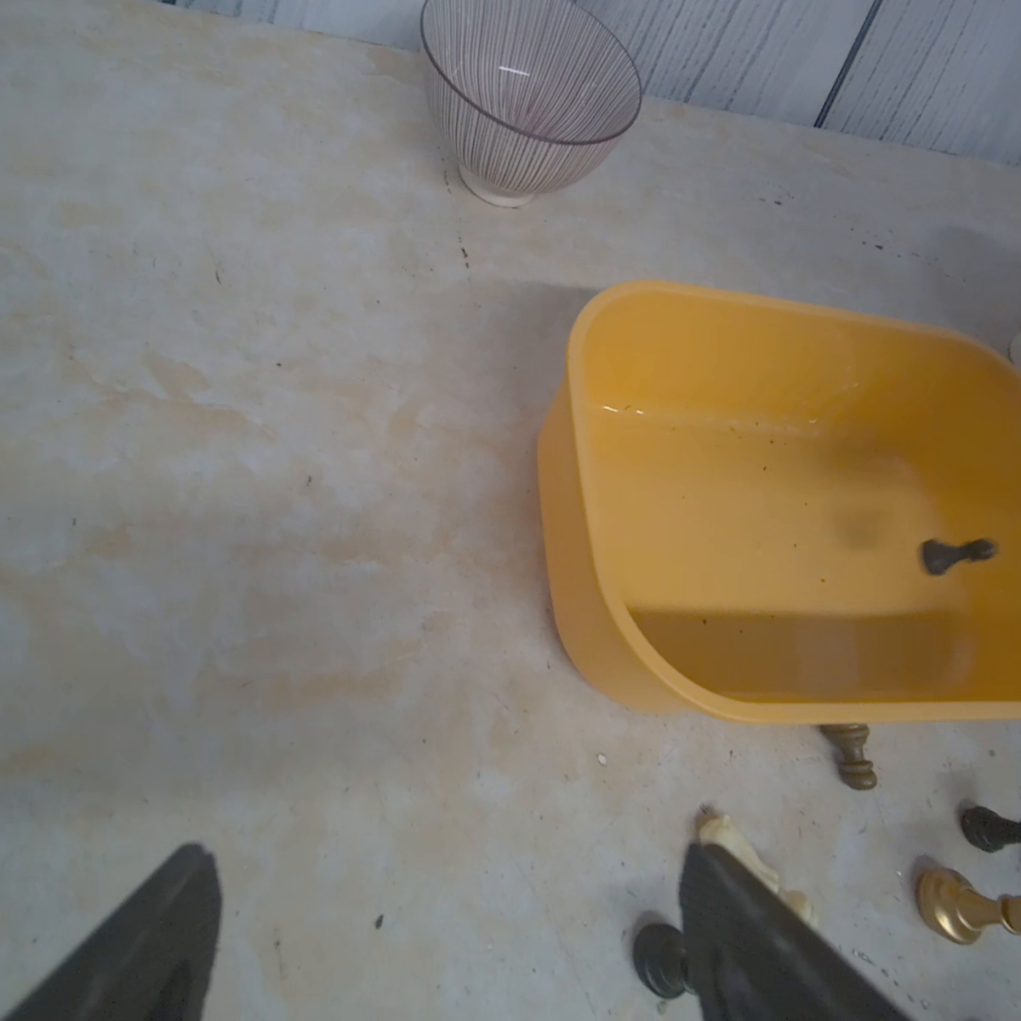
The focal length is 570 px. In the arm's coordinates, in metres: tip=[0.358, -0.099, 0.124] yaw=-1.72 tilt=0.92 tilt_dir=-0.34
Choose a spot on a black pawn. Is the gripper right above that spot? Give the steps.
Black pawn: at (990, 831)
Where the gripper would land: (352, 836)
Error right in the image ≈ 0.266 m
Error up in the image ≈ -0.001 m
Image right, in the arm's axes = (cos(yaw), sin(yaw)) = (cos(-1.72), sin(-1.72)) = (-0.149, -0.989)
Image up, in the arm's axes = (-sin(yaw), cos(yaw)) = (0.989, -0.149)
Move = error right × image right + error up × image up = 0.266 × (-0.149, -0.989) + (-0.001) × (0.989, -0.149) = (-0.041, -0.263) m
New position = tip + move = (0.358, -0.099) + (-0.041, -0.263) = (0.317, -0.362) m
Distance to move = √((-0.041)² + (-0.263)²) = 0.266 m
Lined up (within 0.02 m)? 0.266 ≥ 0.02, so no
